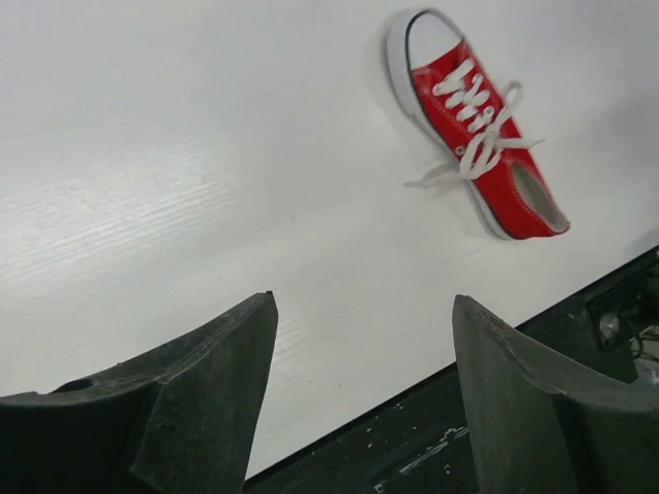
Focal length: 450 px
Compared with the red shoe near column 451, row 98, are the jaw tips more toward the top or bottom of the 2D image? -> Bottom.
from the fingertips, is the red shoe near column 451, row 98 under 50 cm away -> Yes.
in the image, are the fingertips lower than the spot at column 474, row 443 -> No.
